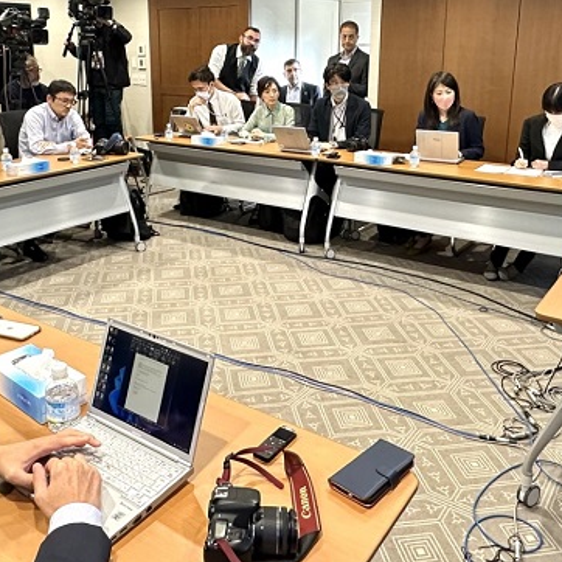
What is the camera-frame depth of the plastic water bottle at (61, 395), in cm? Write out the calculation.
Opposite edges: (56, 358), (55, 431)
Physical size parallel to the image plane ≈ 16.0 cm
Size in the image = sqrt((56 - 55)^2 + (431 - 358)^2) = 73 px
Focal length ≈ 650 px
Distance = focal length * physical size / size in the image = 650 * 16.0 / 73 = 142.5 cm
